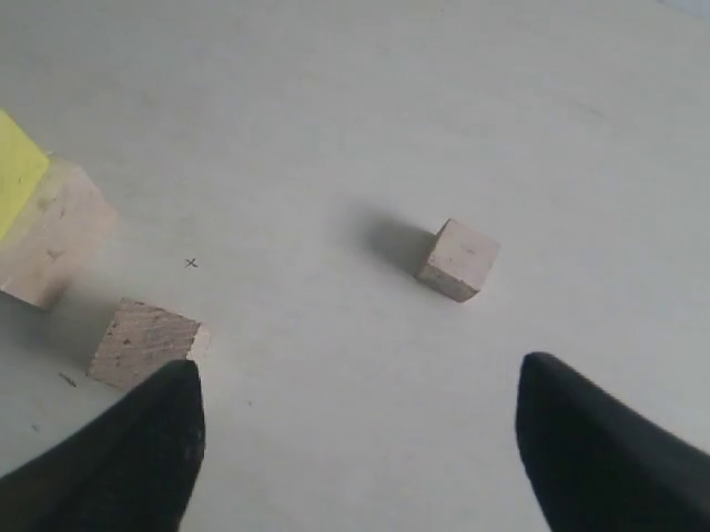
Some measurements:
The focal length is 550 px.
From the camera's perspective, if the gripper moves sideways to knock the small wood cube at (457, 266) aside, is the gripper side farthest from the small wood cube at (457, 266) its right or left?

Left

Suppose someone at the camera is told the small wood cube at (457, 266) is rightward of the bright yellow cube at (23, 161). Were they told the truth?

Yes

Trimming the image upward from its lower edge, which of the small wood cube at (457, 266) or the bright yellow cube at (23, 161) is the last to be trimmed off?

The bright yellow cube

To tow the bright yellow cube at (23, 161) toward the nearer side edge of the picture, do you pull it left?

Yes

